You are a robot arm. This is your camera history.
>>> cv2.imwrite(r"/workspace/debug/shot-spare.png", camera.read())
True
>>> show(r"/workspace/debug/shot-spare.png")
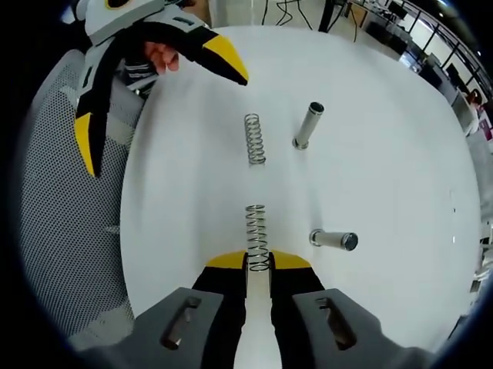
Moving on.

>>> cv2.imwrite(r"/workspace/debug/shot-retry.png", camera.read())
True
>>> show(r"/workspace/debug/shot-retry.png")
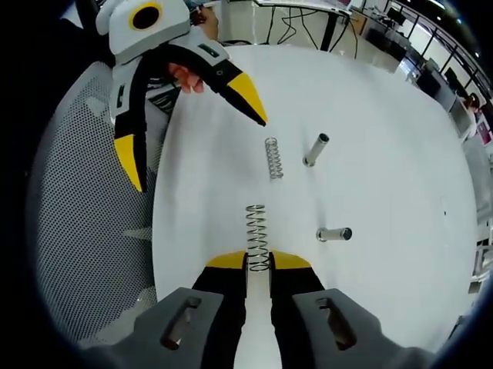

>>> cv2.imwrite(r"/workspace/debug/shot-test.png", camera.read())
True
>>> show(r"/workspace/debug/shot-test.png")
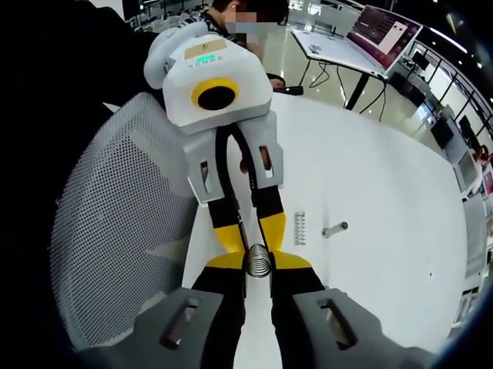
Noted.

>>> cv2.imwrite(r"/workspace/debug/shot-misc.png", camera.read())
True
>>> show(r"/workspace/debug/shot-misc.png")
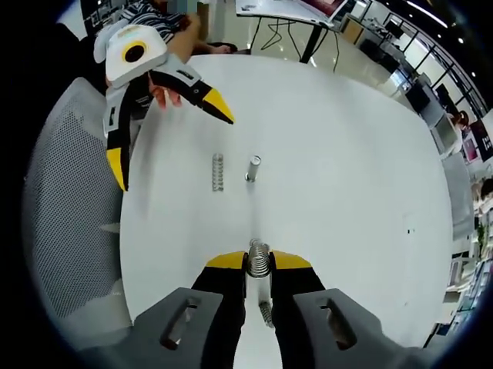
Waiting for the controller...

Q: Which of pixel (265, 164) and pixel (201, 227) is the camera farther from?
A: pixel (265, 164)
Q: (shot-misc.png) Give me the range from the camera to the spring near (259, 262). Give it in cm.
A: 11.0
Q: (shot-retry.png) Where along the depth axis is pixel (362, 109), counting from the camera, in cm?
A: 24.3
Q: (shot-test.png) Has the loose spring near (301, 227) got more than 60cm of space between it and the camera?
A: Nope
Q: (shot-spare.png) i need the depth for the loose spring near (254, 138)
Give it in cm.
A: 16.3
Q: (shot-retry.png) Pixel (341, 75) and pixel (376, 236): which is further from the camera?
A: pixel (341, 75)
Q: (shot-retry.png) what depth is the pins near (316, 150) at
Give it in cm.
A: 16.8
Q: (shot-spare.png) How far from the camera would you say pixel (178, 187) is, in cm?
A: 15.1
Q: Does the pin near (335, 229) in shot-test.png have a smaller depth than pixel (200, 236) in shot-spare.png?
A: Nope
